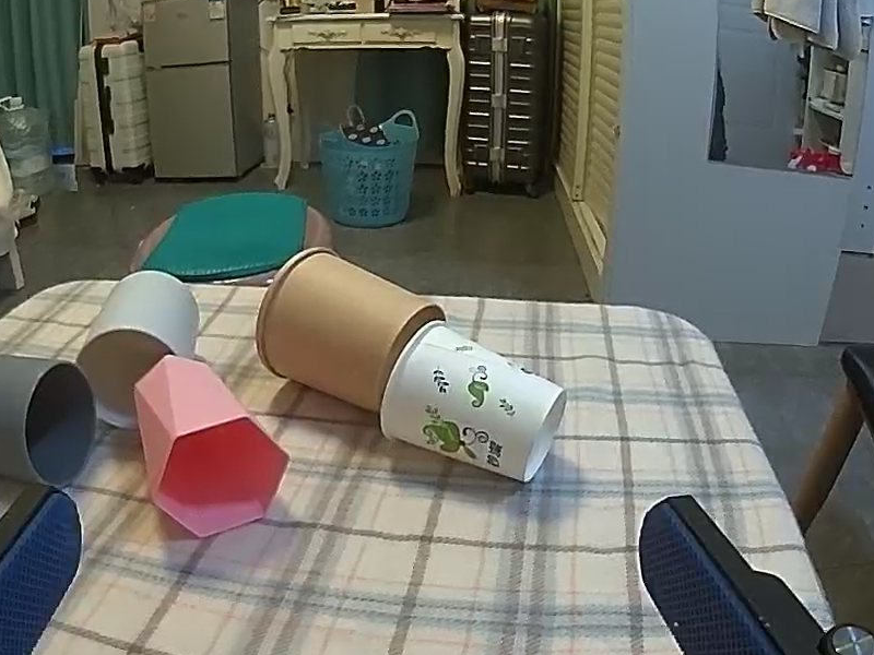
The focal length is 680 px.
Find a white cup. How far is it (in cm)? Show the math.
Pixel: (458, 401)
Endpoints: (454, 459), (492, 350)
Size in pixels = sqrt((492 - 454)**2 + (459 - 350)**2) = 115 px
True size ~ 6.0 cm
Distance from the camera = focal length * true size / size in pixels = 680 * 6.0 / 115 = 35.5 cm
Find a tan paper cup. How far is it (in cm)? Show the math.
Pixel: (337, 326)
Endpoints: (313, 386), (370, 273)
Size in pixels = sqrt((370 - 313)**2 + (386 - 273)**2) = 127 px
True size ~ 7.6 cm
Distance from the camera = focal length * true size / size in pixels = 680 * 7.6 / 127 = 40.7 cm
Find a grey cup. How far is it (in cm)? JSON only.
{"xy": [9, 415], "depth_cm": 31.7}
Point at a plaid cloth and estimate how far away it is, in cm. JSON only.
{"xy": [433, 627], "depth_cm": 26.4}
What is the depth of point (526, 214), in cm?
242.5
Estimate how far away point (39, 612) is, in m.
0.089
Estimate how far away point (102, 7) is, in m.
3.048
